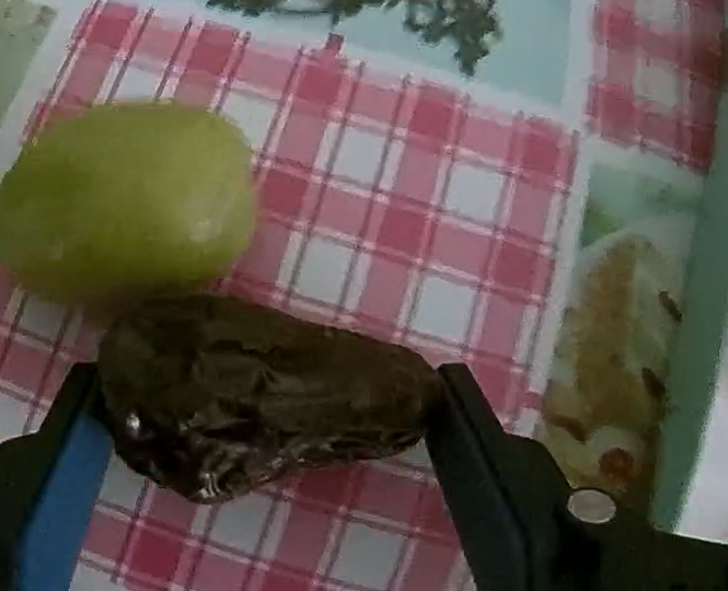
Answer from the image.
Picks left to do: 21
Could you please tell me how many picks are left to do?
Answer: 21 picks left
The spot at (x=636, y=216) or the green grape-like fruit at pixel (x=124, y=199): which one is farther away from the camera?
Answer: The spot at (x=636, y=216), I'd say.
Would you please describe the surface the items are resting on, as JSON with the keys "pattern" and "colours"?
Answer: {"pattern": "checked, with printed pictures", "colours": ["red", "pink", "white", "green"]}
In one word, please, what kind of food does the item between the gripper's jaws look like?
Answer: Date
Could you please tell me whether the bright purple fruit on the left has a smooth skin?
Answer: The fruit on the left is smooth, but it is green rather than purple.
From where this photo was taken, how far away is the dark wrinkled date at pixel (x=267, y=416)?
Answer: It's roughly 101 mm from the lens.
